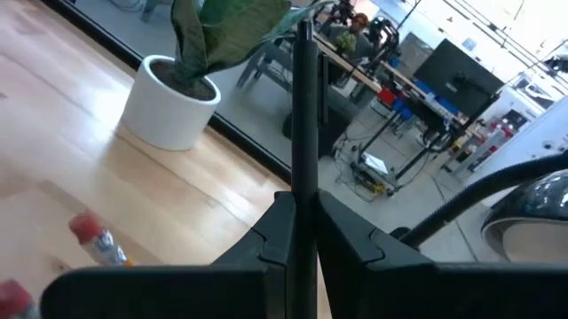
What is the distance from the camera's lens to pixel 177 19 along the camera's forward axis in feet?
0.950

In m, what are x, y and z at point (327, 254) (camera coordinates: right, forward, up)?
(0.014, 0.087, -0.029)

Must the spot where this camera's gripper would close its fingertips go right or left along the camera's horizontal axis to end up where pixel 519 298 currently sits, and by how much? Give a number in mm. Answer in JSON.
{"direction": "right", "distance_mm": 19}

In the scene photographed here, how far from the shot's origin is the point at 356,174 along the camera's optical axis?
2.961 m

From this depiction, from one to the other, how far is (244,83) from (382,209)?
1.882 m

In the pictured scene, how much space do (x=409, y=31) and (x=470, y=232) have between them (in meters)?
2.658

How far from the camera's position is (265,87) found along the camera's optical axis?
334.2 cm

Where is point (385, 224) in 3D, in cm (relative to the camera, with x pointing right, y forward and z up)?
(90.2, 250.1, -58.1)

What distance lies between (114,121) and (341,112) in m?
2.371

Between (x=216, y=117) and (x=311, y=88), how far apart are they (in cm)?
34.0

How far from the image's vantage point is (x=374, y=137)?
345.7cm

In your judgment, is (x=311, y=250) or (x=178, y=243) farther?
(x=178, y=243)

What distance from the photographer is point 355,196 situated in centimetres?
256.4

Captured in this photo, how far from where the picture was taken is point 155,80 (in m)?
0.300

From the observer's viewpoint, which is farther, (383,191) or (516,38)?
(516,38)

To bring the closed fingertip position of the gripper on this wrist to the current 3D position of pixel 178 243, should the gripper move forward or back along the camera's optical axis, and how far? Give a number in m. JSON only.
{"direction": "forward", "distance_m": 0.152}

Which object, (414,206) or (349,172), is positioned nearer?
(349,172)

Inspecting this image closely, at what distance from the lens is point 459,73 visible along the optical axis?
247.2 centimetres

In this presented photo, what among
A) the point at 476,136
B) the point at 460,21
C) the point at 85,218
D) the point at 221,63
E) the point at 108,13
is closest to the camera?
the point at 85,218

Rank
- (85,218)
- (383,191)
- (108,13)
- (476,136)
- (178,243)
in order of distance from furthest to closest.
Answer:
(476,136)
(383,191)
(108,13)
(178,243)
(85,218)

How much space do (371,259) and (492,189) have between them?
33.3cm

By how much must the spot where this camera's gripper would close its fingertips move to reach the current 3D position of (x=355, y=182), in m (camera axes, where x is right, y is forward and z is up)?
(0.702, 2.687, -0.217)

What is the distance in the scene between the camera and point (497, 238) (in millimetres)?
224

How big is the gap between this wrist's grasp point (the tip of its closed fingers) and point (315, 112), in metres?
0.036

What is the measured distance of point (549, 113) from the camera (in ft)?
12.714

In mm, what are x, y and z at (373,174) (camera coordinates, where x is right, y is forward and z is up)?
(940, 2970, -168)

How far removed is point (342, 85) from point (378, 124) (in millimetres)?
978
